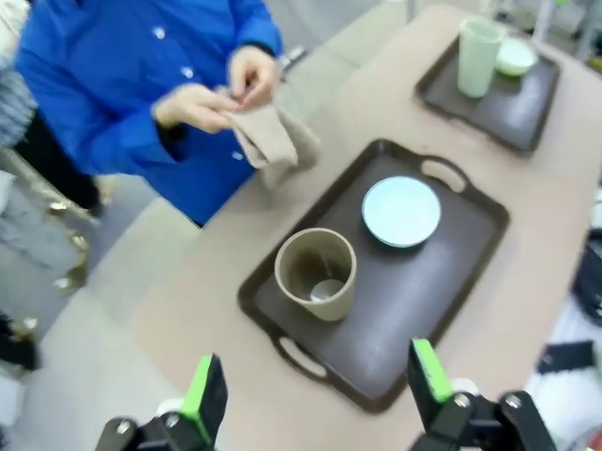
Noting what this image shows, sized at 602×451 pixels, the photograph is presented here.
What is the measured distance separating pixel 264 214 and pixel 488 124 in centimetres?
48.3

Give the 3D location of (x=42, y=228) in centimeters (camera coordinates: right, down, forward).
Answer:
(-128.5, 0.9, 136.5)

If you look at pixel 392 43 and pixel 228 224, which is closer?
pixel 228 224

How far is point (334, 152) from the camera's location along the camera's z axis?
0.639m

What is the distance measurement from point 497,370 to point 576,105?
65.2 centimetres

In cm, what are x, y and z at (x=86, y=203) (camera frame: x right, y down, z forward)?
(-133.6, -14.0, 185.2)

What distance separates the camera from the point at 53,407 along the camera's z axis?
1.356 meters

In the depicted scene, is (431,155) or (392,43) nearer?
(431,155)

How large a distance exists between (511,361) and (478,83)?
53.5 cm

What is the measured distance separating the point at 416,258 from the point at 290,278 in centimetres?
22.0

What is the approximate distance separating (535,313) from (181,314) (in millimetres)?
582

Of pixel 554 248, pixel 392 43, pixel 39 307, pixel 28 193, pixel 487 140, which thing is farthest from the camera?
pixel 39 307

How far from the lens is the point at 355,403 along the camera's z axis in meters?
0.421

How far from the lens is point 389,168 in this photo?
1.961 ft

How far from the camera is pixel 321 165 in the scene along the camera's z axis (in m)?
0.631

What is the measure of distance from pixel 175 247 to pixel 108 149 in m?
1.263

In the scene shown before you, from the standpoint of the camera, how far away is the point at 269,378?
474 millimetres

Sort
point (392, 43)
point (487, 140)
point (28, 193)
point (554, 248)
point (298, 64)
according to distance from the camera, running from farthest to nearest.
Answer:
point (298, 64), point (28, 193), point (392, 43), point (487, 140), point (554, 248)

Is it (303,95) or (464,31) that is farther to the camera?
(303,95)

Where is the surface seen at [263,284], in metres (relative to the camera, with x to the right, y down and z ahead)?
(-0.060, 0.094, 0.540)

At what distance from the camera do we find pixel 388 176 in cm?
58.9

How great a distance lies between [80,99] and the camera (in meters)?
0.462

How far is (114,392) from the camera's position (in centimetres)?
136.0
